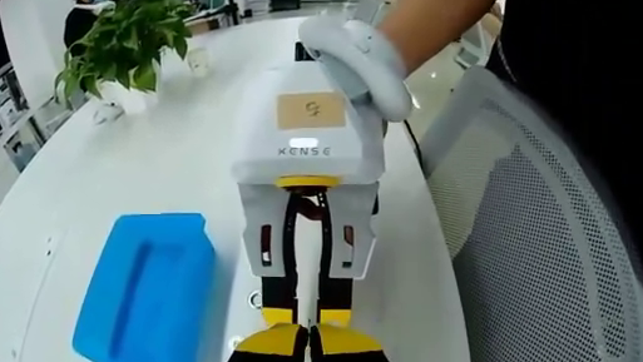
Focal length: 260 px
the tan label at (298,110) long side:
2.5 cm
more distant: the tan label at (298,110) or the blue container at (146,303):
the blue container
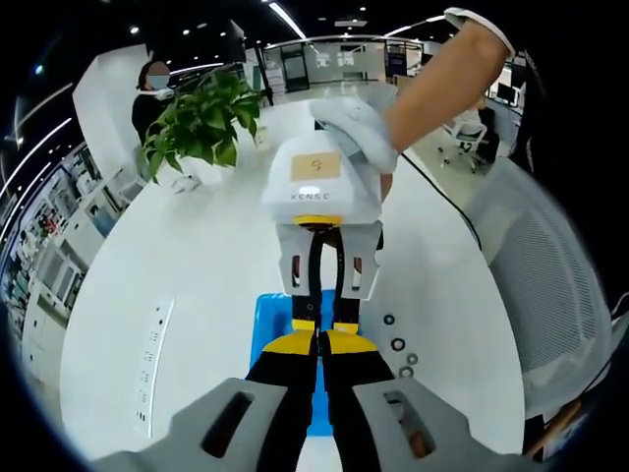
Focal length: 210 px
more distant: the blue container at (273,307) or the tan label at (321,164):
the blue container
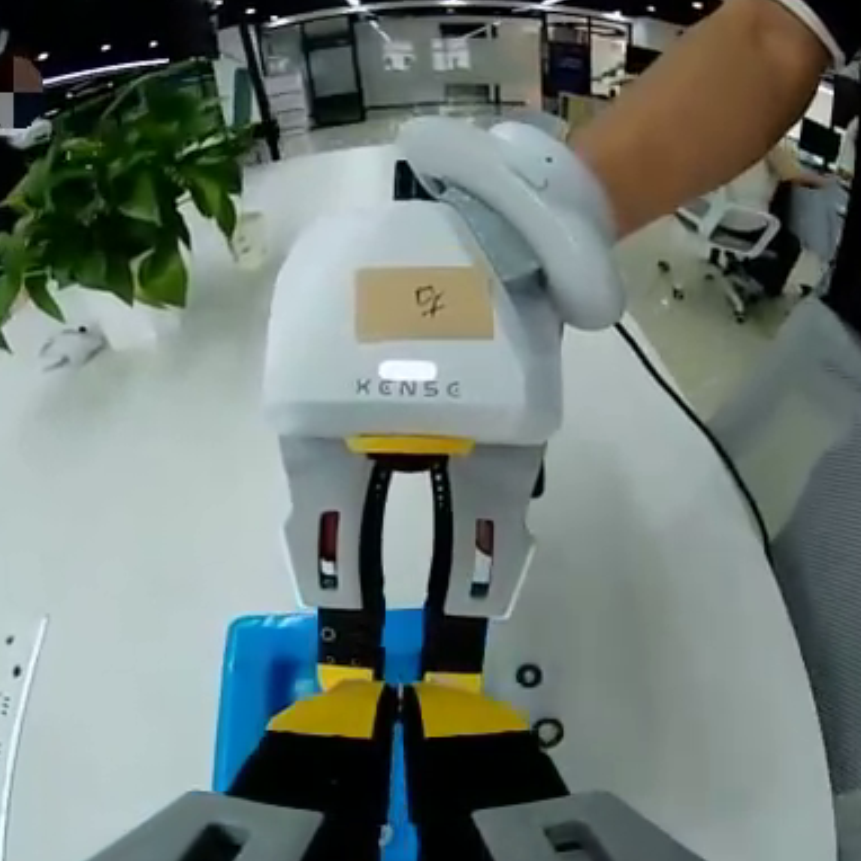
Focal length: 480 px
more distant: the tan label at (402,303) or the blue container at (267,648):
the blue container
